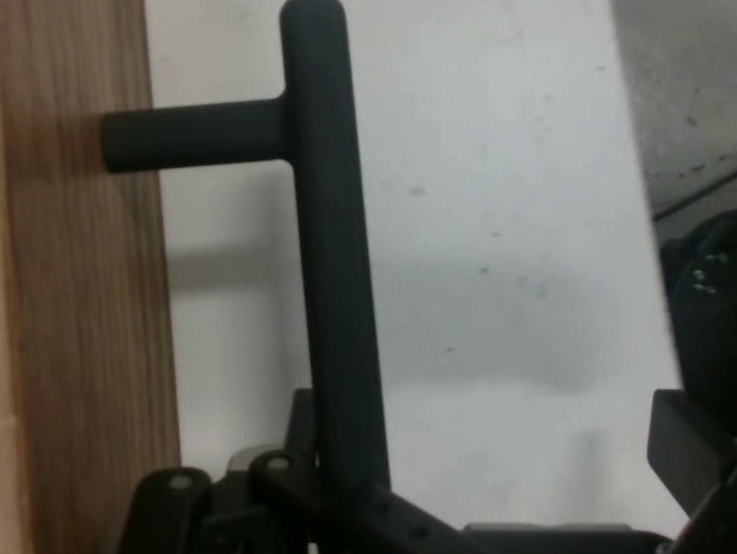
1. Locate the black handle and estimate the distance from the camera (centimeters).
(x=332, y=254), 13.2 cm
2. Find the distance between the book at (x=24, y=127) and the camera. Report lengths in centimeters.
Not in view.
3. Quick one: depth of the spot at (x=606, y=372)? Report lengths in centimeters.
23.7
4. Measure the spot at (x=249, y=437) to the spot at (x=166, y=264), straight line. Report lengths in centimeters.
6.1
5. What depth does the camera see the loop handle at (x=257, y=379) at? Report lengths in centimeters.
Not visible.
